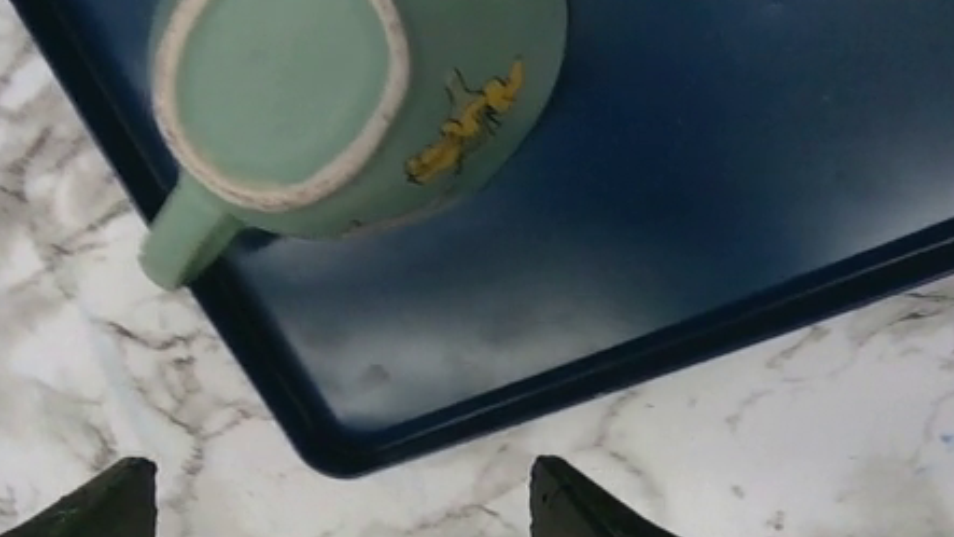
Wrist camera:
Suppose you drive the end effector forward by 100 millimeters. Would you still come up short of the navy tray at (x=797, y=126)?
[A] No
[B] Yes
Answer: A
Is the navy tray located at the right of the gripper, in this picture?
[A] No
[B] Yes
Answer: B
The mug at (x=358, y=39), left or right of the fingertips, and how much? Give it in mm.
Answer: 4 millimeters right.
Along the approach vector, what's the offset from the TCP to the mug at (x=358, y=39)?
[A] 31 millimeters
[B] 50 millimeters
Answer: B
